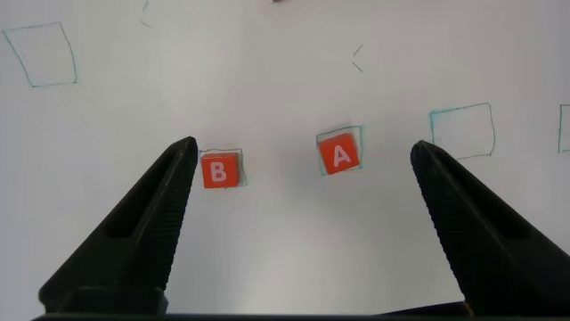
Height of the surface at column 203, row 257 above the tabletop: 0 mm.
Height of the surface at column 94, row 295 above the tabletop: 208 mm.
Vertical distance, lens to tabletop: 263 mm.
